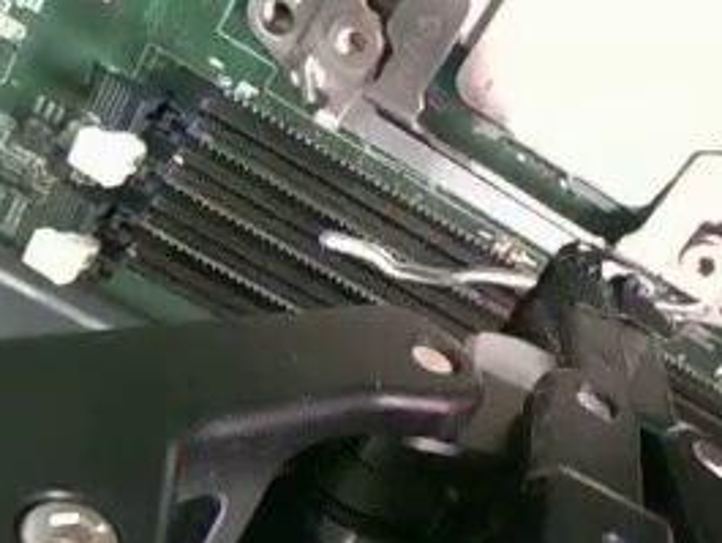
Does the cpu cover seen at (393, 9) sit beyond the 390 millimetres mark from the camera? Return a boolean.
False
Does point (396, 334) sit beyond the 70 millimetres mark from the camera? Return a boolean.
True
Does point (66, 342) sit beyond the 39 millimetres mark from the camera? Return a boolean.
True
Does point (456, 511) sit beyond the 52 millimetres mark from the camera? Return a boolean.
True
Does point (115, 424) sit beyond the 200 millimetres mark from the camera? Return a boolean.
False
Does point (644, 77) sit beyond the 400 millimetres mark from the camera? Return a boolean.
False
